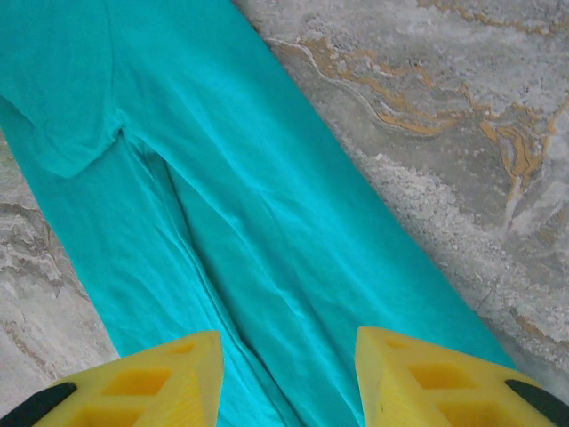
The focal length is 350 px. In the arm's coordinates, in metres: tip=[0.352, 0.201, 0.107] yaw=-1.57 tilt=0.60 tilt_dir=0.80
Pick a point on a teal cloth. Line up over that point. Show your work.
Teal cloth: pixel (204, 204)
Where the gripper would land: (364, 279)
Error right in the image ≈ -0.095 m
Error up in the image ≈ 0.037 m
Image right, in the arm's axes = (cos(yaw), sin(yaw)) = (cos(-1.57), sin(-1.57)) = (0.001, -1.000)
Image up, in the arm's axes = (-sin(yaw), cos(yaw)) = (1.000, 0.001)
Move = error right × image right + error up × image up = -0.095 × (0.001, -1.000) + 0.037 × (1.000, 0.001) = (0.037, 0.095) m
Target = tip + move = (0.352, 0.201) + (0.037, 0.095) = (0.389, 0.296) m
Distance to move = √(0.037² + 0.095²) = 0.102 m
Lined up already (within 0.02 m)? 0.102 ≥ 0.02, so no
